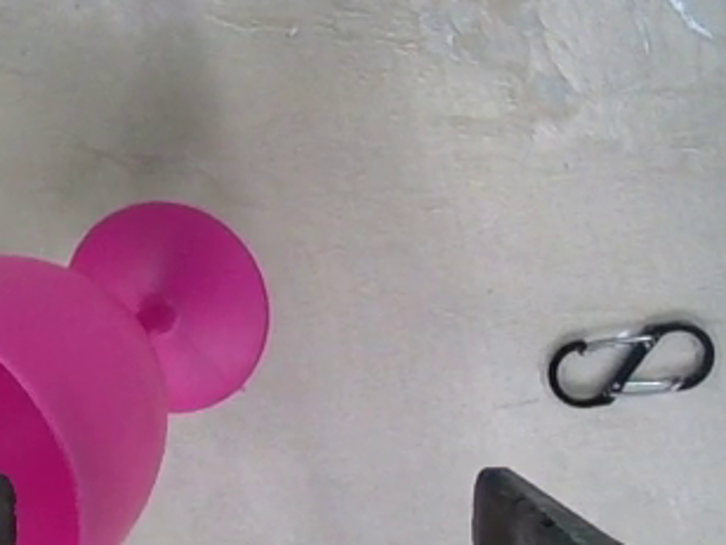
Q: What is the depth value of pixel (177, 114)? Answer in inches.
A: Pixel (177, 114) sits about 12.1 inches away.
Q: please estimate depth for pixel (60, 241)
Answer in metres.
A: Roughly 0.319 metres.
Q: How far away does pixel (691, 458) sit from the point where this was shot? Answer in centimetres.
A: The depth is 30.6 centimetres.
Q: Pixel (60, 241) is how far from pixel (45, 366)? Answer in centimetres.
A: It's about 17.0 centimetres.
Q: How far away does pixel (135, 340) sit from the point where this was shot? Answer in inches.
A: Somewhere near 8.0 inches.
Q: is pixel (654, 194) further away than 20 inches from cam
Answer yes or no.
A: No.
